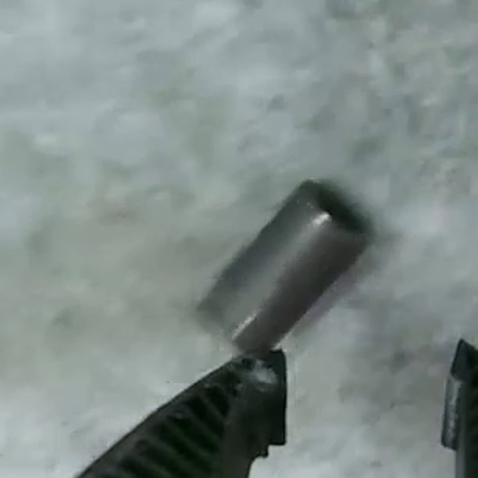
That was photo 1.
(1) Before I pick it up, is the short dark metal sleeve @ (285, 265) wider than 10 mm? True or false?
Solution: True
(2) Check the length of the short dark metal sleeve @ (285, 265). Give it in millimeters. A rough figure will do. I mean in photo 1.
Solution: 41
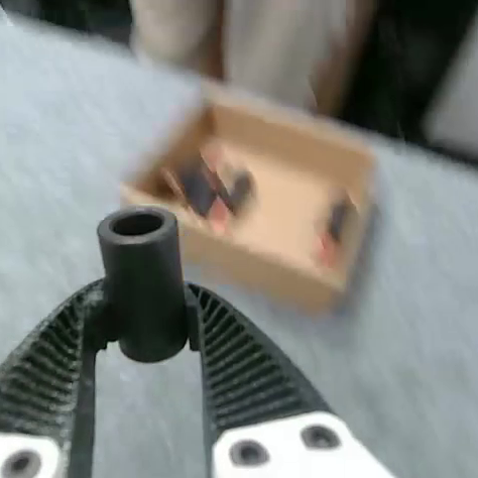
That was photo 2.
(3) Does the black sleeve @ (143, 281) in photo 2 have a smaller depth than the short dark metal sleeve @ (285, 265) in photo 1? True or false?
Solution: True
